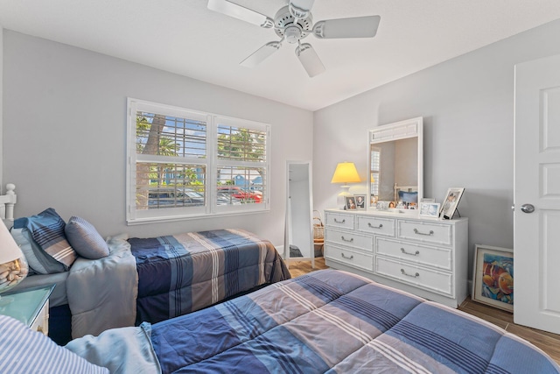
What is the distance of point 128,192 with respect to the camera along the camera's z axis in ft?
8.74

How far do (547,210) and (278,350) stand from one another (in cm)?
236

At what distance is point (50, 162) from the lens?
7.49 feet

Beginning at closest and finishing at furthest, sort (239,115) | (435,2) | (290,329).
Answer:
(290,329) < (435,2) < (239,115)

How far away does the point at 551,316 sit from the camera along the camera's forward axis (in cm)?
185

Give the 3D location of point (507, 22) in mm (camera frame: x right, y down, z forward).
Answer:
(1913, -1381, 2006)

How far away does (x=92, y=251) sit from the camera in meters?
1.86

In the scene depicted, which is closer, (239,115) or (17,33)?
(17,33)

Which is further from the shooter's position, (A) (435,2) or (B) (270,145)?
(B) (270,145)

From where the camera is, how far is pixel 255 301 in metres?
1.21

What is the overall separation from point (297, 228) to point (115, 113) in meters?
2.71

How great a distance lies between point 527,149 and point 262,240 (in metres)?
2.48

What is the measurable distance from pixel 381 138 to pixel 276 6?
81.6 inches

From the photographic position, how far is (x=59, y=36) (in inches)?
87.0

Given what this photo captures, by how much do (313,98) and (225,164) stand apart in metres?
1.71

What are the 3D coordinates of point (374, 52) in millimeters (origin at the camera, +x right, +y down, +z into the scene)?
(975, -1375, 2455)

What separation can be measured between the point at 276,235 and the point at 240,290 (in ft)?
5.24

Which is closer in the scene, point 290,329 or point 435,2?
point 290,329

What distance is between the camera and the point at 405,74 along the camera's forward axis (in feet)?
9.67

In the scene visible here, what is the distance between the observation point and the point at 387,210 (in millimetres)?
3102

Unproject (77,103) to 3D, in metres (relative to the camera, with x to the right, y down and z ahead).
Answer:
(-2.03, -0.83, 2.39)

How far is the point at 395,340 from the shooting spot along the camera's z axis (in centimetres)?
90

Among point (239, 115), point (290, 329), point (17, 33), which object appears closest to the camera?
point (290, 329)
